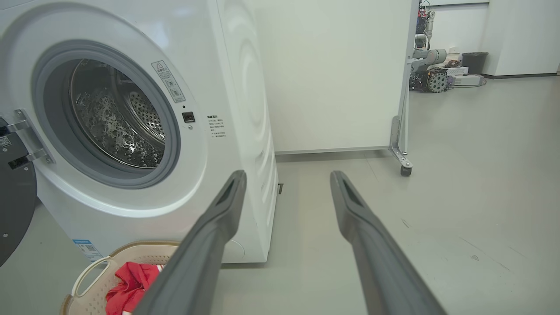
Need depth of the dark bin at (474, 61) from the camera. Maybe 2.442 m.
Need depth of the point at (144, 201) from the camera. Maybe 0.555 m.
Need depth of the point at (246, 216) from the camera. Maybe 0.533 m.
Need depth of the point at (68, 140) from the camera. Maybe 0.502 m.
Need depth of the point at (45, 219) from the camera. Maybe 1.003 m.
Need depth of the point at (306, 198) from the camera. Maybe 0.912 m.
